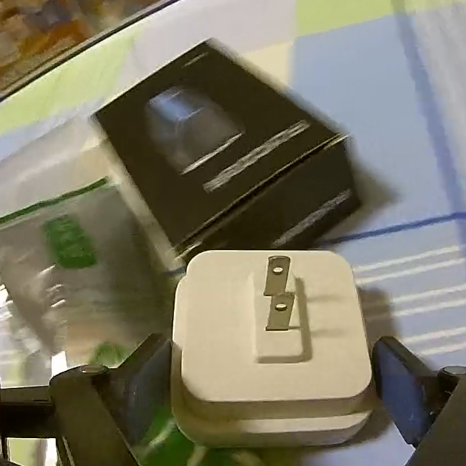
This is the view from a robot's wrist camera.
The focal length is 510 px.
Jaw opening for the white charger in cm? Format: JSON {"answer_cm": 5.1}
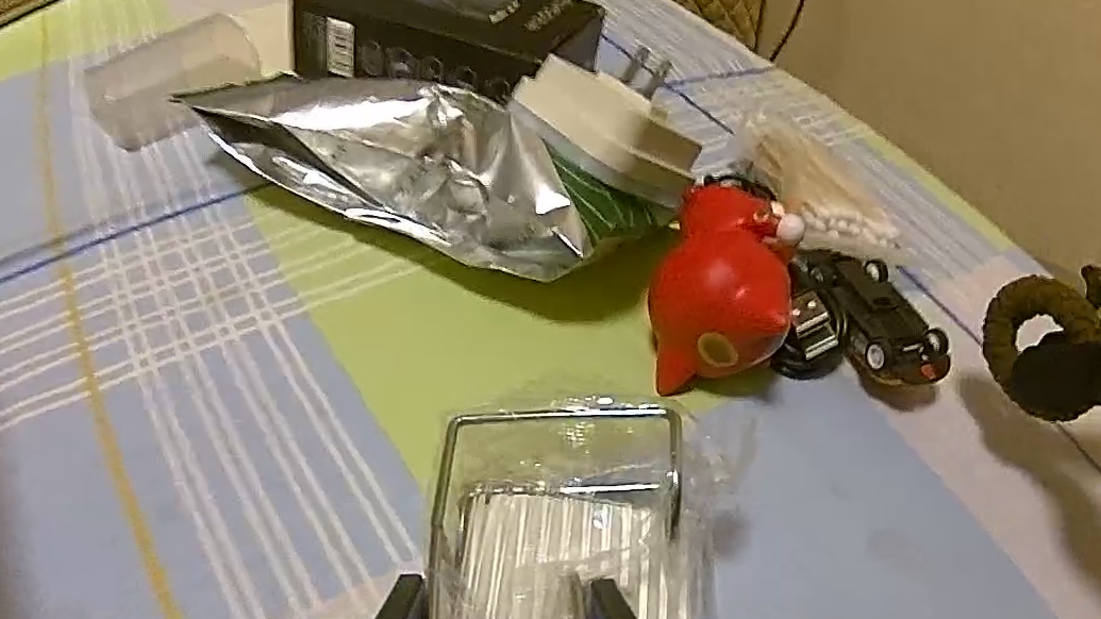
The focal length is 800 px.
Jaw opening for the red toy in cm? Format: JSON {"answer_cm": 4.3}
